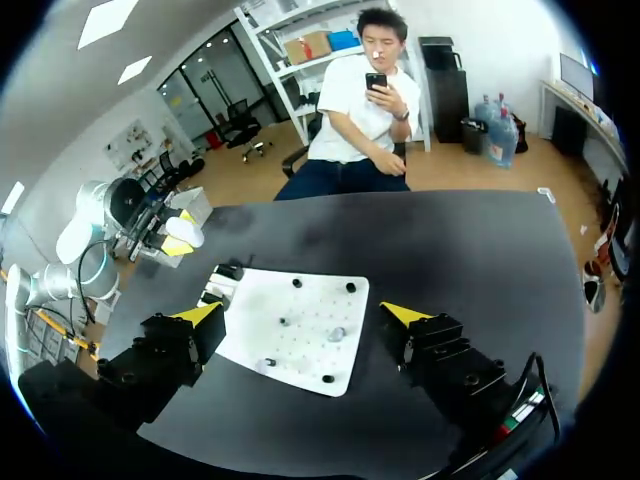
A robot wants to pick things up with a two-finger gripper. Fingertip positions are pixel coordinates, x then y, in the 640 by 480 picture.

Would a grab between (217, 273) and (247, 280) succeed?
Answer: Yes

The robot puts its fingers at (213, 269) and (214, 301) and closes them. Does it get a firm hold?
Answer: No

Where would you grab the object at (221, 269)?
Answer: [[227, 285], [236, 265]]

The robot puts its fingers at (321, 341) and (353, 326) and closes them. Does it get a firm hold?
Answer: No

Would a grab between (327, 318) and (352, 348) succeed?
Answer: Yes

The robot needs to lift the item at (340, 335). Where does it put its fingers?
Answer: [[331, 324], [345, 344]]

